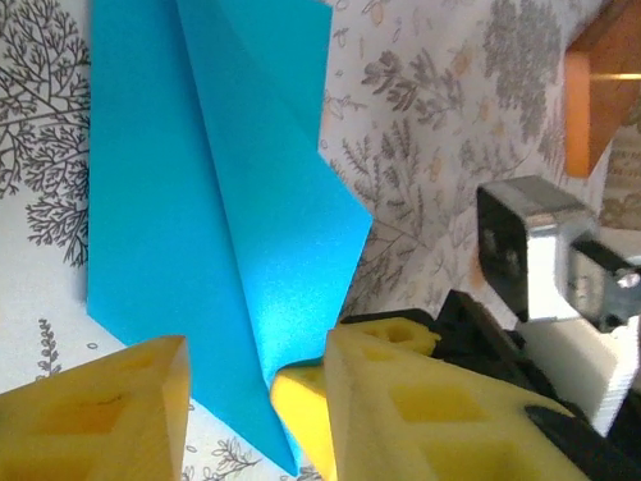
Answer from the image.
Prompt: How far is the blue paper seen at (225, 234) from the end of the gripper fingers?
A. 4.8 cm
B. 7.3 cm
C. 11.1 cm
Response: B. 7.3 cm

